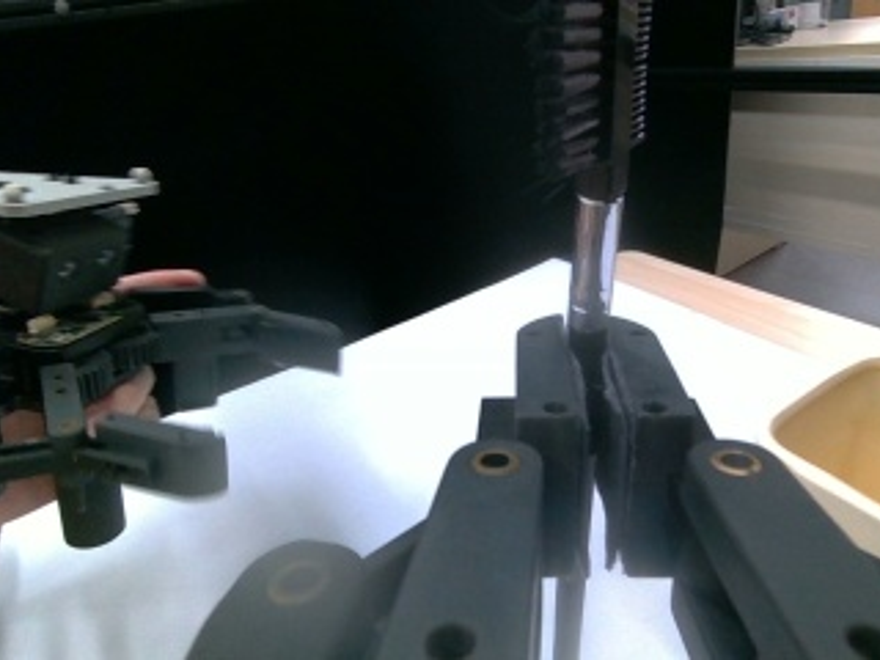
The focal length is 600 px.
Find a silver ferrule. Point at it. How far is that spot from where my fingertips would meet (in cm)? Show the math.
Where the fingertips would meet: pixel (576, 363), depth: about 11.2 cm
Silver ferrule: pixel (598, 213), depth: about 8.8 cm
Ahead = object depth - fingertip depth = 8.8 - 11.2 = -2.4 cm
Right of the fingertips: about 0.1 cm
Down from the fingertips: about -2.3 cm
Straight-line distance = sqrt(ahead^2 + right^2 + down^2) = sqrt((-2.4)^2 + 0.1^2 + (-2.3)^2) = 3.3 cm
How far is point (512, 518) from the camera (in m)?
0.060
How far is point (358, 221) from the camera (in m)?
1.051
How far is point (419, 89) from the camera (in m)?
1.029
